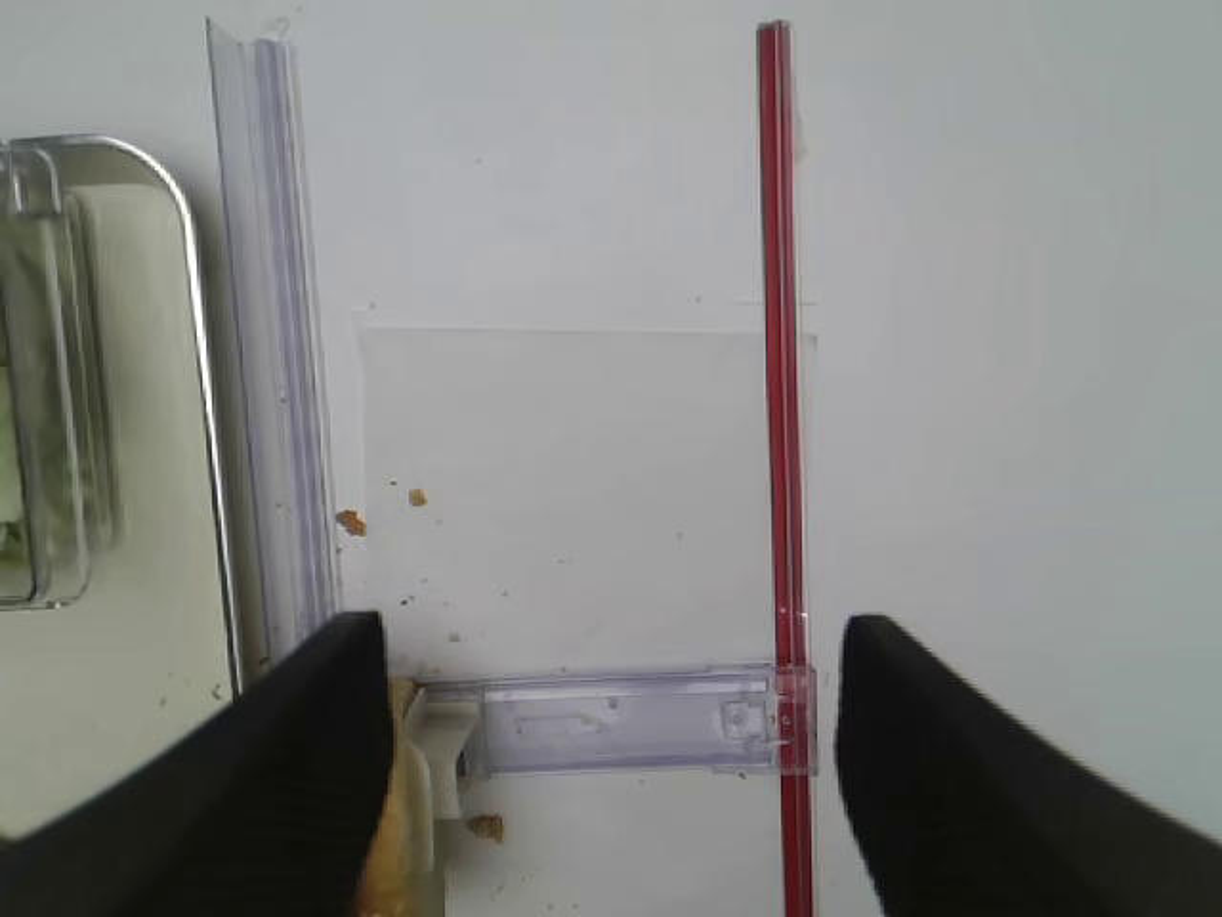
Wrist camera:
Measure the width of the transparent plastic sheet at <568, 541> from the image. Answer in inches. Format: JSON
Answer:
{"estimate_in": 5.5}
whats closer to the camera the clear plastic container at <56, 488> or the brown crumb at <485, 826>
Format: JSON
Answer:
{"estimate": "clear plastic container"}
